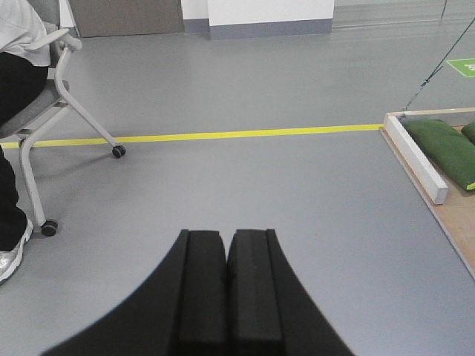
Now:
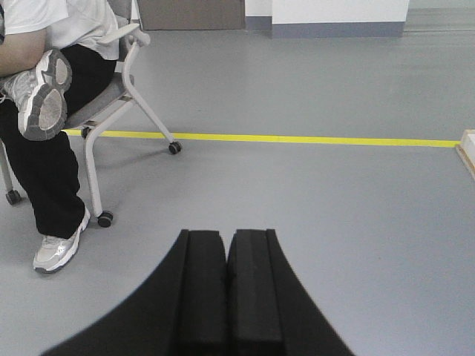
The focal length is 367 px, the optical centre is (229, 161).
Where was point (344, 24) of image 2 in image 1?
[277, 23]
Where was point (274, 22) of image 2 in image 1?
[211, 24]
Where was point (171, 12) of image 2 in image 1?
[107, 18]
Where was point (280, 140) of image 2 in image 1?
[223, 136]
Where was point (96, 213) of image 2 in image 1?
[39, 223]
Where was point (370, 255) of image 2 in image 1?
[309, 233]
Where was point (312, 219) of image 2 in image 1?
[256, 206]
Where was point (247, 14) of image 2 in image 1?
[185, 17]
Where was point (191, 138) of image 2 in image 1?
[135, 141]
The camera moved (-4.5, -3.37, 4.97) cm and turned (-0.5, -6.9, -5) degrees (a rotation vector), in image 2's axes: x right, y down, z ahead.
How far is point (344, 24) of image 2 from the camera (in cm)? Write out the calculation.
In image 1: (277, 23)
Lens distortion: small
Without the rotation = (277, 23) rotated by (0.5, 6.9, 5) degrees = (336, 23)
Parallax in x = 336 - 344 = -8 px, too small to triangulate
Depth ≈ 282.9 cm
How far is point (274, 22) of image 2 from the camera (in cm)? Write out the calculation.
In image 1: (211, 24)
Lens distortion: small
Without the rotation = (211, 24) rotated by (0.5, 6.9, 5) degrees = (267, 21)
Parallax in x = 267 - 274 = -7 px, too small to triangulate
Depth ≈ 289.8 cm
